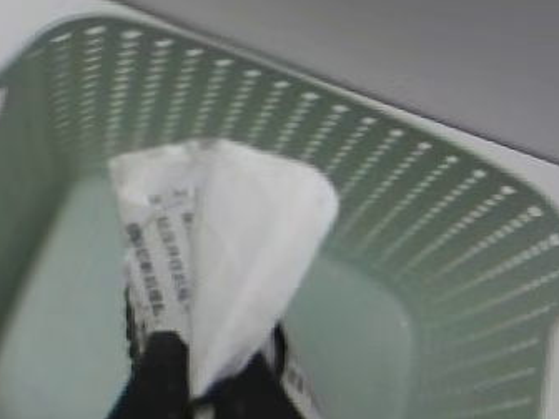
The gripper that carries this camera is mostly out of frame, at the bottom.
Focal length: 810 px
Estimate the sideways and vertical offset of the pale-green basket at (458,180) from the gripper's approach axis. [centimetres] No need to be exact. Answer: Right: 9 cm, down: 3 cm
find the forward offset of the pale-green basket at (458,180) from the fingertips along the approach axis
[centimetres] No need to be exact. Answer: 16 cm
